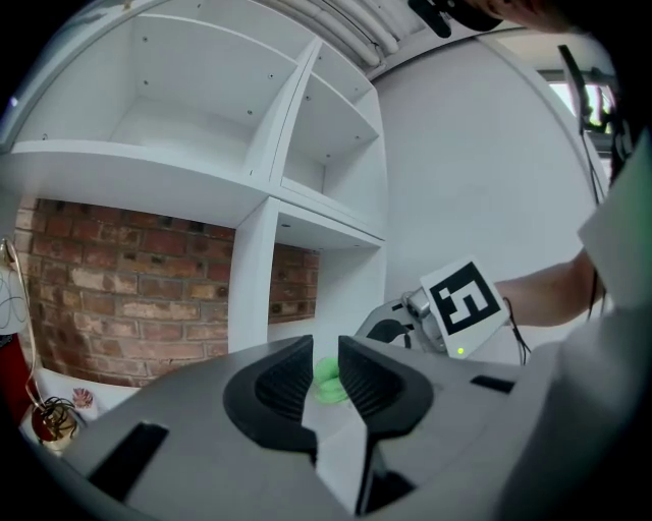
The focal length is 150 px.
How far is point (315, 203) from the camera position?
0.710 feet

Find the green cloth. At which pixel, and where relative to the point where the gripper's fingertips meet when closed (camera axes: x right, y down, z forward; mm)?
(329, 379), offset (-3, 101, 62)

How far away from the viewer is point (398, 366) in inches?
2.37

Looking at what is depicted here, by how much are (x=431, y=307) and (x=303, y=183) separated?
0.501 meters

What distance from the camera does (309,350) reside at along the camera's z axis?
0.331 ft

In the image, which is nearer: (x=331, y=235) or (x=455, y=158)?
(x=331, y=235)

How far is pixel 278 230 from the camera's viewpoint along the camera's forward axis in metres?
0.273

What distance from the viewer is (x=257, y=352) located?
77mm

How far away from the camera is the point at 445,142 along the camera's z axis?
509 mm

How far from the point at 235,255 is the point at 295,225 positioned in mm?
158

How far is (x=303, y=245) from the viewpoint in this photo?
422mm

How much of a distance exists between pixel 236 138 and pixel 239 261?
363mm

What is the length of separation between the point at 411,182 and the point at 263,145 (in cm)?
70.0

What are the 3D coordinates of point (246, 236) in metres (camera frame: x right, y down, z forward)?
(-0.133, -0.040, 0.240)

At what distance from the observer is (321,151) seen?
18.11 inches

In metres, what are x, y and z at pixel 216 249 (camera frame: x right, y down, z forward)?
(-0.301, -0.030, 0.373)

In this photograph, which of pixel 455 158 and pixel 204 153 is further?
pixel 455 158

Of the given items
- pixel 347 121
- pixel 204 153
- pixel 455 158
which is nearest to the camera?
pixel 204 153
